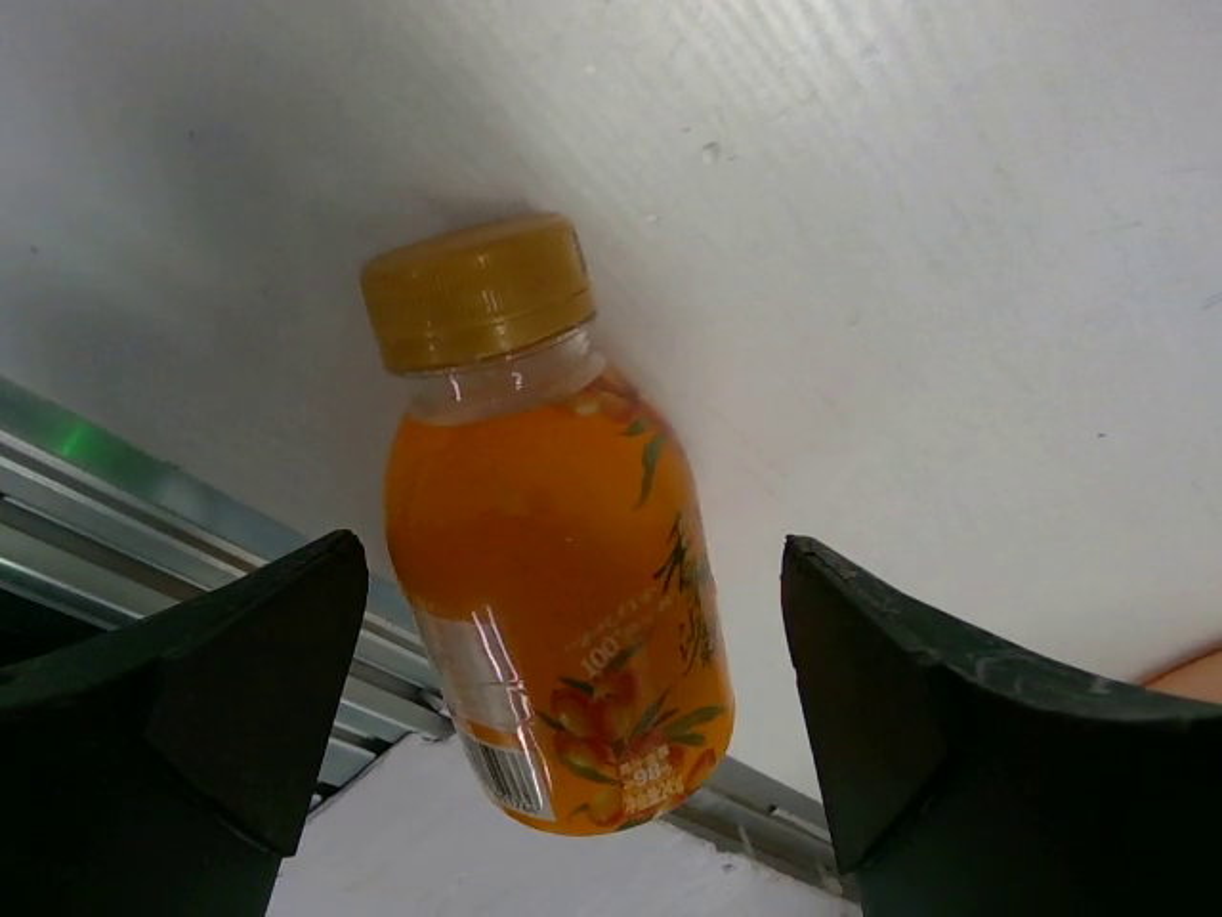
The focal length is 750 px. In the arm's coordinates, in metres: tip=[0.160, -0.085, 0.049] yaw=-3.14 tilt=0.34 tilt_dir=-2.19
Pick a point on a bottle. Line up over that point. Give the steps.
Bottle: pixel (545, 535)
Where the gripper would land: (569, 550)
Gap right in the image ≈ -0.006 m
Gap up in the image ≈ 0.015 m
Image right, in the arm's axes = (cos(yaw), sin(yaw)) = (cos(-3.14), sin(-3.14)) = (-1.000, -0.002)
Image up, in the arm's axes = (-sin(yaw), cos(yaw)) = (0.002, -1.000)
Move = gap right * image right + gap up * image up = -0.006 * (-1.000, -0.002) + 0.015 * (0.002, -1.000) = (0.006, -0.015) m
Goal = tip + move = (0.160, -0.085) + (0.006, -0.015) = (0.166, -0.100) m
Distance to move = sqrt(0.006^2 + (-0.015)^2) = 0.016 m
Lined up before the move (within 0.02 m)? 0.016 < 0.02, so yes
